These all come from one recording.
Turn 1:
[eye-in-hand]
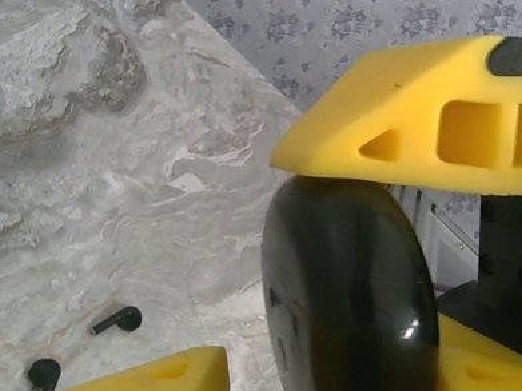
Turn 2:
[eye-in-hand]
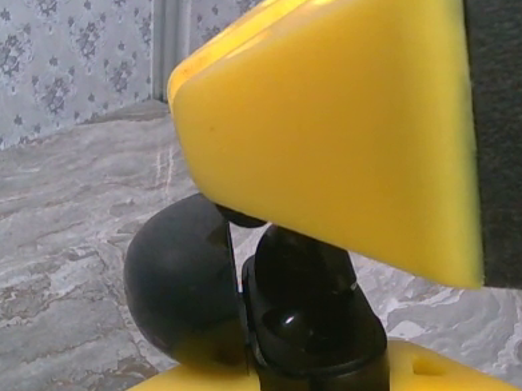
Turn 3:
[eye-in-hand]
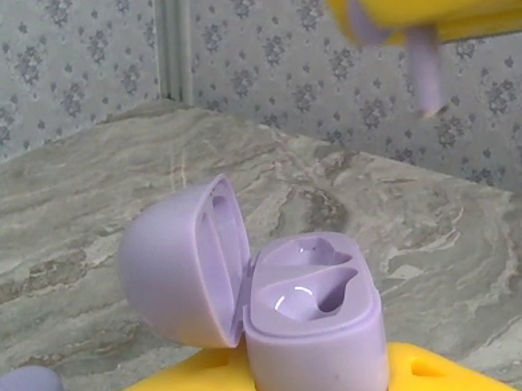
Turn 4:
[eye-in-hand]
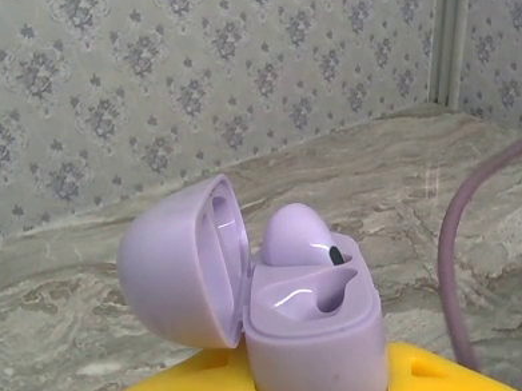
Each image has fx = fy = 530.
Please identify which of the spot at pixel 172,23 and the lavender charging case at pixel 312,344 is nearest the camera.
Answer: the lavender charging case at pixel 312,344
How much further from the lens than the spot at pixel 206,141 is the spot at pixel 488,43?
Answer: 12.0 cm
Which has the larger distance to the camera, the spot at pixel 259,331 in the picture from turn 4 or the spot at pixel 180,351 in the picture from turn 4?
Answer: the spot at pixel 180,351 in the picture from turn 4
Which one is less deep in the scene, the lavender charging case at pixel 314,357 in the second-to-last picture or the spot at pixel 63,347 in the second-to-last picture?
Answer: the lavender charging case at pixel 314,357 in the second-to-last picture
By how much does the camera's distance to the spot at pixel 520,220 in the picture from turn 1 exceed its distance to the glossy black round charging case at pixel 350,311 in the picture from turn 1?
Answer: 6.6 cm
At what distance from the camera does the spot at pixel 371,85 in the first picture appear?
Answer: 9.0 cm
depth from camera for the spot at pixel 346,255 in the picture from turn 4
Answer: 9.1 cm
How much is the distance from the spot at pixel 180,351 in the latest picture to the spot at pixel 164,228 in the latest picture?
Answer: 38.9 cm
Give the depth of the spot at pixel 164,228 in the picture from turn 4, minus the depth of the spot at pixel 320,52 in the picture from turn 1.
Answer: -59.4 cm
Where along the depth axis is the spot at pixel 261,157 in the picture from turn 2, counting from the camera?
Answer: 6.2 cm
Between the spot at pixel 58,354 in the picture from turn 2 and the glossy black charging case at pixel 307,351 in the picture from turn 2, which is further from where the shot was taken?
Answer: the spot at pixel 58,354 in the picture from turn 2
